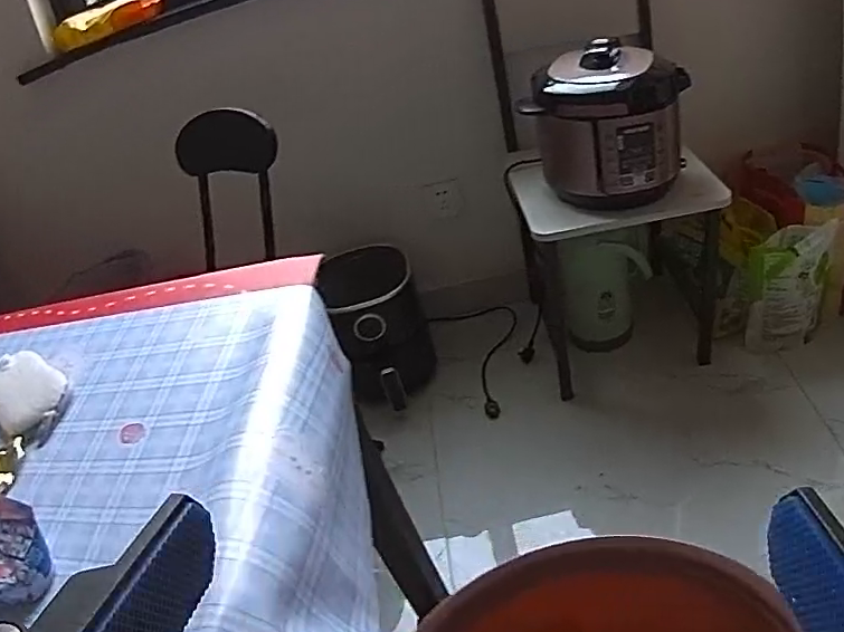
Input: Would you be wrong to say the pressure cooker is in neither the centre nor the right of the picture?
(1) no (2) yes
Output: (2)
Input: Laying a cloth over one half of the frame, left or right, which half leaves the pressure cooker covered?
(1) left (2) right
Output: (2)
